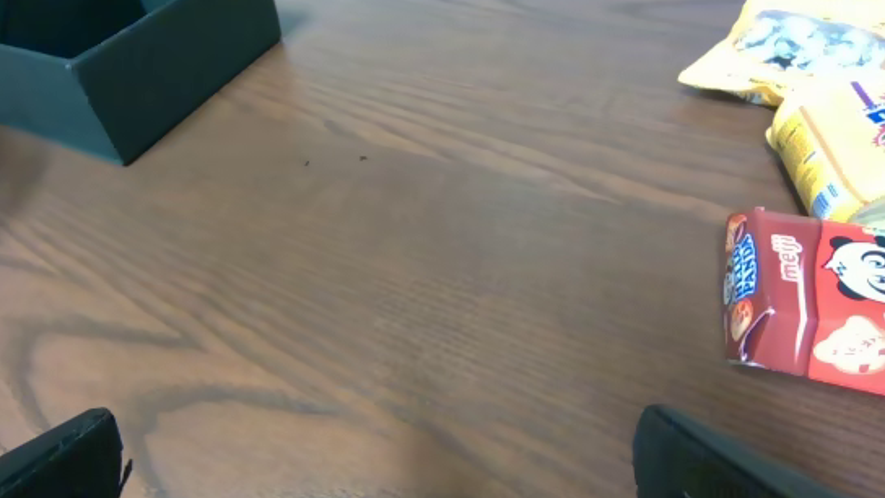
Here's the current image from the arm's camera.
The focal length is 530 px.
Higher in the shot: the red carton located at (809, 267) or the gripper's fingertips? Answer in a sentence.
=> In the shot, the red carton located at (809, 267) appears higher than the gripper's fingertips.
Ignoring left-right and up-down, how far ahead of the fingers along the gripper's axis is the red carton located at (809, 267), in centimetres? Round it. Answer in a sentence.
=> In the gripper's forward direction, the gap from the tips to the red carton located at (809, 267) measures 11 cm.
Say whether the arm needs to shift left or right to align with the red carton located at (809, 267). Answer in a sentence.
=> The red carton located at (809, 267) lies to the gripper's right.
